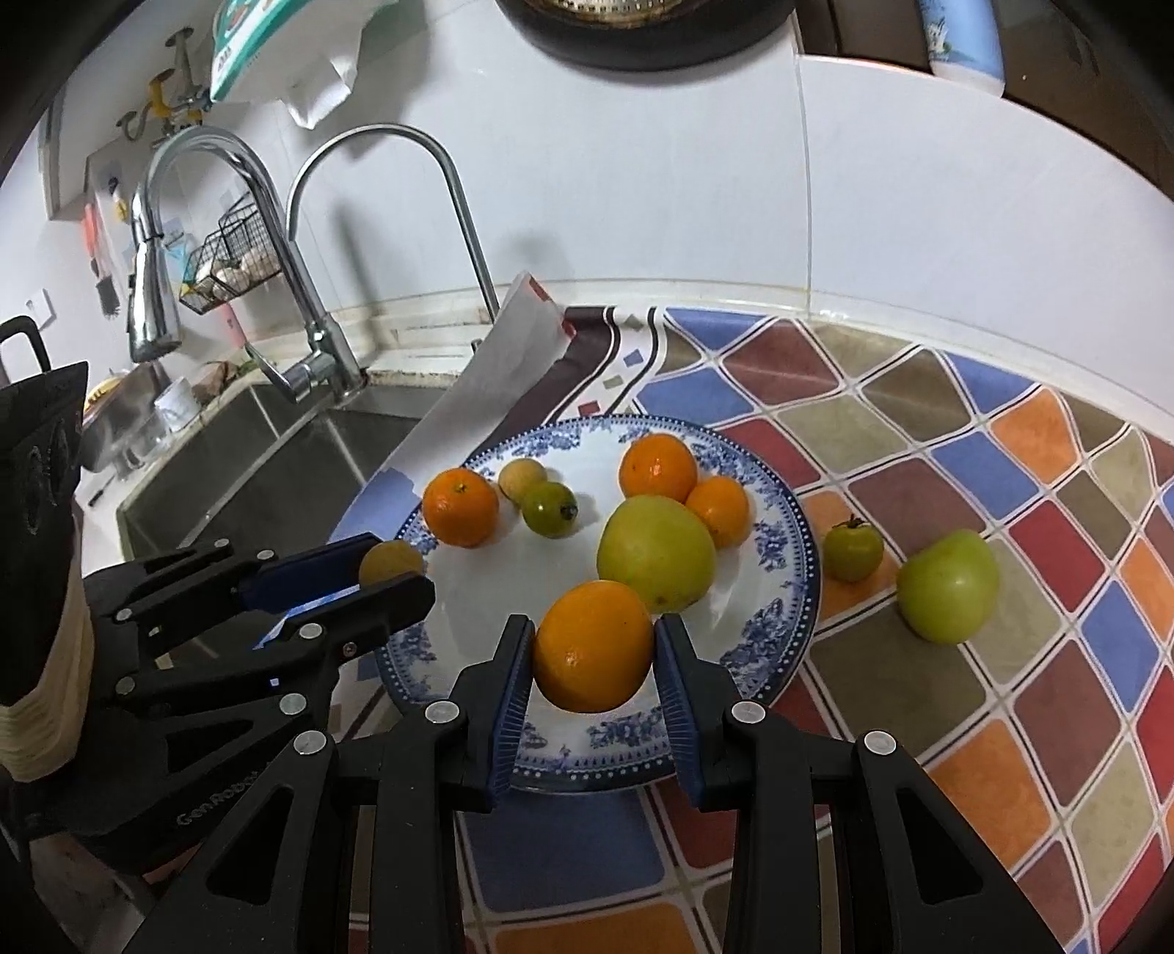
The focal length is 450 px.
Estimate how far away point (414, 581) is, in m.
0.14
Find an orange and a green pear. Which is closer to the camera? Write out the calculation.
Orange: pixel (593, 646), depth ≈ 10.8 cm
Green pear: pixel (656, 552), depth ≈ 17.0 cm
Depths: 10.8 < 17.0
Answer: orange
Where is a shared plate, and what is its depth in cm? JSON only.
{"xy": [778, 646], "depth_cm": 16.4}
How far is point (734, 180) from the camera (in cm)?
25.2
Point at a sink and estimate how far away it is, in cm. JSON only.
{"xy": [242, 456], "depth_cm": 46.7}
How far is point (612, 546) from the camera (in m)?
0.18
